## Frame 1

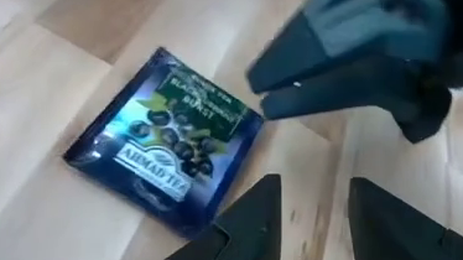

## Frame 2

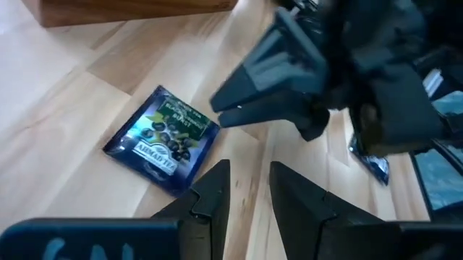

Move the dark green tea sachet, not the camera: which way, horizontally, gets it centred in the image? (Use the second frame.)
right
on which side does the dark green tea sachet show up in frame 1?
left
